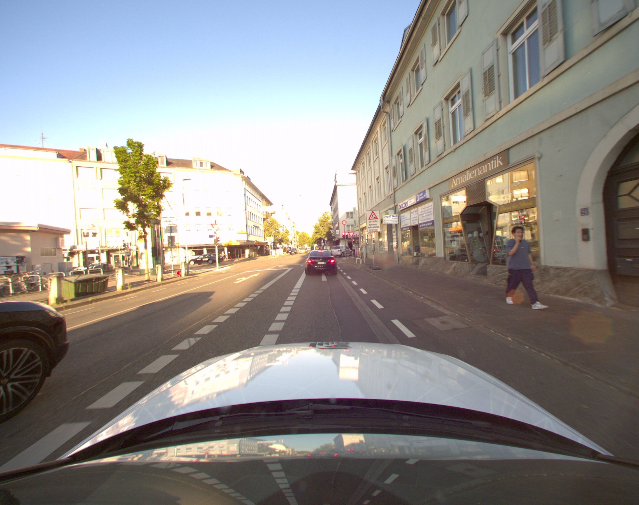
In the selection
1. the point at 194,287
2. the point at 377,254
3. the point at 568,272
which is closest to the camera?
the point at 568,272

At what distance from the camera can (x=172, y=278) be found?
56.1 feet

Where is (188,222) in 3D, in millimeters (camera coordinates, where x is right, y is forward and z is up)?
(-22957, 44229, 5325)

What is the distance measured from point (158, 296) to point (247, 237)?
4206 cm

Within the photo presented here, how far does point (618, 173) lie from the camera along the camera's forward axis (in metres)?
4.41

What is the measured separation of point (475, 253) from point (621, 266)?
6.24 meters

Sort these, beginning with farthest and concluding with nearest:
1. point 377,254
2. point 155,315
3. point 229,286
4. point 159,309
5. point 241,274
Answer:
point 377,254 > point 241,274 > point 229,286 > point 159,309 > point 155,315

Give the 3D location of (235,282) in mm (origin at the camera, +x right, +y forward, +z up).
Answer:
(-4070, 12255, -1424)

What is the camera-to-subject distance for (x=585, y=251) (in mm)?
4854

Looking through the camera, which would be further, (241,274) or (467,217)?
(241,274)

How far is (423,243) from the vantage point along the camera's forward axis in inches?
555

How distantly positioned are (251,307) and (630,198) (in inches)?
340

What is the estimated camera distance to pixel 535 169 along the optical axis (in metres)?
5.77

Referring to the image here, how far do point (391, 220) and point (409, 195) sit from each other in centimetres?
262

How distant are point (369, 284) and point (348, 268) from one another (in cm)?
761

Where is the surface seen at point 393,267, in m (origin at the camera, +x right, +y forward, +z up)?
(4.37, 14.27, -0.89)

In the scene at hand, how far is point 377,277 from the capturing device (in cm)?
1150

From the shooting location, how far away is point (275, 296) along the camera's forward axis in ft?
26.7

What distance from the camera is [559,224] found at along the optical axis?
17.5 feet

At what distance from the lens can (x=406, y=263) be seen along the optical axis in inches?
585

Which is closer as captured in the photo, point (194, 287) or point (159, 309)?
point (159, 309)

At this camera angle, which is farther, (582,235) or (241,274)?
(241,274)

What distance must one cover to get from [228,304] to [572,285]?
8.25 m
